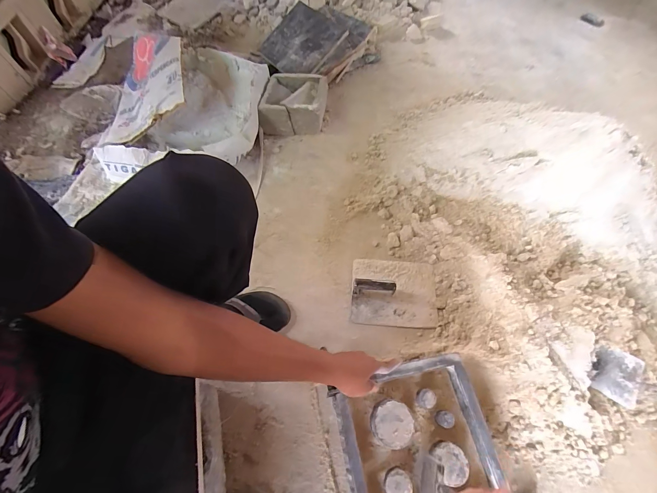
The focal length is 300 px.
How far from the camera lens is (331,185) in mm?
872

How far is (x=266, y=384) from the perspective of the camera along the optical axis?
648mm

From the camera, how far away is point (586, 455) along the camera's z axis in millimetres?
572

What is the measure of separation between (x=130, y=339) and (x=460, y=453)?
525mm

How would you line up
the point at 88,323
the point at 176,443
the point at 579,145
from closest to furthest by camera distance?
the point at 88,323, the point at 176,443, the point at 579,145

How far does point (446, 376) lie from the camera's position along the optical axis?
576mm

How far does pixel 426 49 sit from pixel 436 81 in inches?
10.19

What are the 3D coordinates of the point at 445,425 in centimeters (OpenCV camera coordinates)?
(20.1, 30.7, 51.1)

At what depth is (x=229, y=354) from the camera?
330mm

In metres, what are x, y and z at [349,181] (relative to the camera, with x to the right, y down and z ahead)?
(0.062, -0.192, 0.881)

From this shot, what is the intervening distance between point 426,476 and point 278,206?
68.7 centimetres

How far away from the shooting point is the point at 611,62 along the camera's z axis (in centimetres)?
118.6

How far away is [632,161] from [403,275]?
0.520 m

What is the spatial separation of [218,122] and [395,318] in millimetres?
789

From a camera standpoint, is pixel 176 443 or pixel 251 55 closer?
pixel 176 443

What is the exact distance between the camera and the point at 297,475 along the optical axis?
0.577m

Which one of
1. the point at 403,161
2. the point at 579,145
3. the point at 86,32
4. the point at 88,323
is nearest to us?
the point at 88,323

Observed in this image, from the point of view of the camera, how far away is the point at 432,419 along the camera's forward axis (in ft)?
1.777

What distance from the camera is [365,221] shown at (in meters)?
0.832

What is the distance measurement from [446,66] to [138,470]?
145.2 cm

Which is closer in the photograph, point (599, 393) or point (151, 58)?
point (599, 393)

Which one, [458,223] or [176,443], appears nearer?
[176,443]

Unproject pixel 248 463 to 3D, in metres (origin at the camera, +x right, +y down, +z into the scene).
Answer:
(-0.156, 0.425, 0.585)
